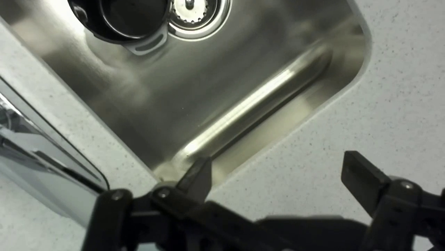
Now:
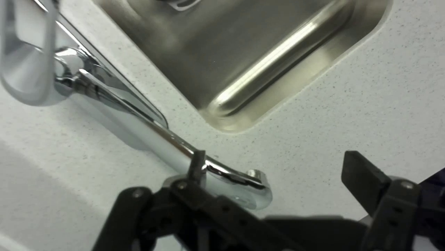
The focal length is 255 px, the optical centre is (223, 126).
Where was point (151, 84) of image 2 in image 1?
[89, 138]
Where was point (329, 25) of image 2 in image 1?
[307, 74]
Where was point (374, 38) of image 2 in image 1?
[353, 91]
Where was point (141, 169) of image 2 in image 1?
[75, 241]
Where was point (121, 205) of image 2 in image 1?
on the gripper
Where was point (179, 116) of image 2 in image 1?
[124, 176]
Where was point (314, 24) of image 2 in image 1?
[291, 72]
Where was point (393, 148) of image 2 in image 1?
hidden
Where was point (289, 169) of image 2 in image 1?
hidden
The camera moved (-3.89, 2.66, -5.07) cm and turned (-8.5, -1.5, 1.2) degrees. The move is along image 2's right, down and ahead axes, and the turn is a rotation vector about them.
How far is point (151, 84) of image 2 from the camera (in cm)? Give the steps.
Match in image 1: (89, 138)
Lens distortion: small
Corrected for the turn = (89, 138) rotated by (8.5, 1.5, -1.2) degrees = (97, 103)
Parallax in x = 97 - 151 = -54 px
Pixels from centre = 97 - 223 = -126 px
Depth = (focal length * move right - pixels from centre * move ahead) / parallax = (255 * (-3.89) - (-126) * (-5.07)) / (-54) = (-991.95 - 638.82) / (-54) = -1630.77 / (-54) = 30.2 cm
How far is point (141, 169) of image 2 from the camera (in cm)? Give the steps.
Match in image 1: (75, 241)
Lens distortion: small
Corrected for the turn = (75, 241) rotated by (8.5, 1.5, -1.2) degrees = (93, 200)
Parallax in x = 93 - 141 = -48 px
Pixels from centre = 93 - 223 = -130 px
Depth = (focal length * move right - pixels from centre * move ahead) / parallax = (255 * (-3.89) - (-130) * (-5.07)) / (-48) = (-991.95 - 659.1) / (-48) = -1651.05 / (-48) = 34.4 cm
